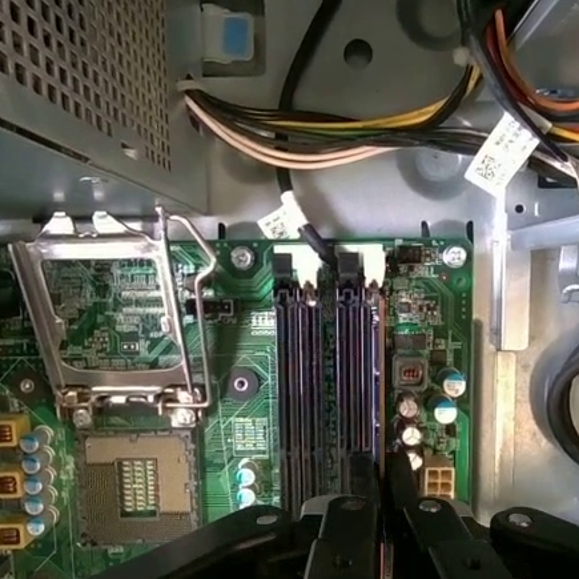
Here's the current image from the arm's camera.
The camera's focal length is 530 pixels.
Looking at the open CPU socket seen at (136,495), how wide is it (cm)? Format: JSON
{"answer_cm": 4.0}
Work out how far the ram seen at (380,373) is from the camera's viewpoint. I need it in cm. Format: JSON
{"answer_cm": 16.4}
